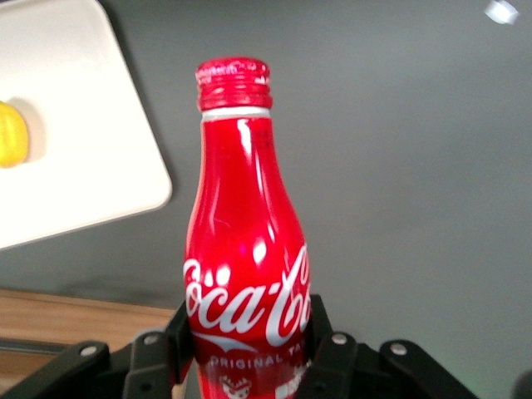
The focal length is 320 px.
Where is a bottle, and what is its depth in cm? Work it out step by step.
Pixel: (245, 249)
Edge pixels: (188, 230), (300, 226)
Size in the image = sqrt((300 - 188)^2 + (230 - 226)^2) = 112 px
Actual size: about 4.2 cm
Distance from the camera = focal length * actual size / size in the image = 320 * 4.2 / 112 = 12.0 cm
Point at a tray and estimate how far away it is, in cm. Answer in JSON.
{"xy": [75, 158], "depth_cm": 41.4}
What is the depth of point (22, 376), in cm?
39.8
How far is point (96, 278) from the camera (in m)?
0.480
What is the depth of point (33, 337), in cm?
42.3
